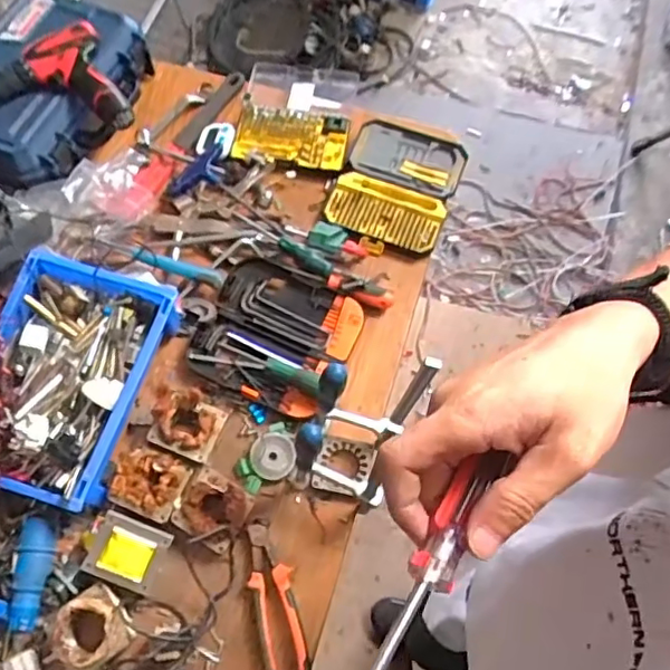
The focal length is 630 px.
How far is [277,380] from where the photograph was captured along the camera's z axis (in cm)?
88.7

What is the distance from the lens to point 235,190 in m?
1.044

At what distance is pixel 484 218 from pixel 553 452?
75.29 inches

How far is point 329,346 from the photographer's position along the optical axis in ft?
3.017

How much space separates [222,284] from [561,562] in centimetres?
68.5

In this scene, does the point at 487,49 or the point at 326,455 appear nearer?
the point at 326,455

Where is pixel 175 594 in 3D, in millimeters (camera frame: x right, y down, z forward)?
(-200, 326, 772)

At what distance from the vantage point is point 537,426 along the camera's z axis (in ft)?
0.873

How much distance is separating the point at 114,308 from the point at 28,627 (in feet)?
1.352

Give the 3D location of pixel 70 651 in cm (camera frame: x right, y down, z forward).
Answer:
(-31.1, 37.2, 71.9)

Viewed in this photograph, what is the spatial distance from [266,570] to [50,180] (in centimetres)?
69.4

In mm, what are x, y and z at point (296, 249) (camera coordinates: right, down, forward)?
(-61, -135, 988)

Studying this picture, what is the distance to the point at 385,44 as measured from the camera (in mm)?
2597

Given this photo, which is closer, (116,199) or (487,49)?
(116,199)

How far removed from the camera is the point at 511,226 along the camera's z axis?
6.785 ft

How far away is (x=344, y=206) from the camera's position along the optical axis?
1044 mm

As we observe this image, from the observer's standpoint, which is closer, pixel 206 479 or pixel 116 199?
pixel 206 479

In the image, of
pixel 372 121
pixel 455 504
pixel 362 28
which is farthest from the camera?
pixel 362 28

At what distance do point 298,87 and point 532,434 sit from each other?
103.2cm

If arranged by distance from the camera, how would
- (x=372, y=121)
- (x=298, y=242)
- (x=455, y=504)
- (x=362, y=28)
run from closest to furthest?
(x=455, y=504) < (x=298, y=242) < (x=372, y=121) < (x=362, y=28)

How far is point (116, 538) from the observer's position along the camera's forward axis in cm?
74.5

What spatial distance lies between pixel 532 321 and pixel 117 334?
4.336 feet

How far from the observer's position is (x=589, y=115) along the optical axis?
2442mm
